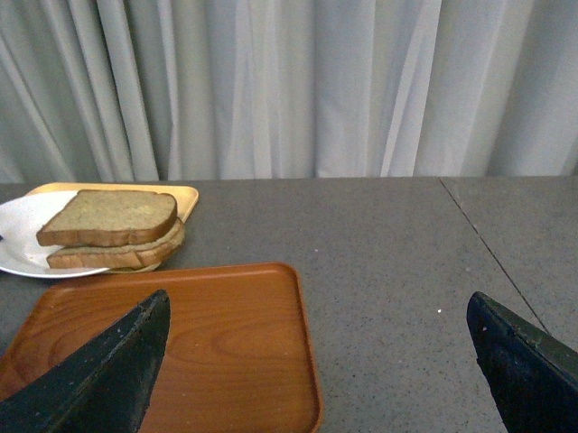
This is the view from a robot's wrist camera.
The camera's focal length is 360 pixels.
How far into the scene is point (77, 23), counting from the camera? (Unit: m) About 0.523 metres
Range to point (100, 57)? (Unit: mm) About 560 millimetres
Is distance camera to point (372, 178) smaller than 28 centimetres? Nope
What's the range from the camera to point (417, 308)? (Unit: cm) About 41.1 centimetres
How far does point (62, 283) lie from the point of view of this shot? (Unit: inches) About 17.4 inches
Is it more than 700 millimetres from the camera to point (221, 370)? Nope
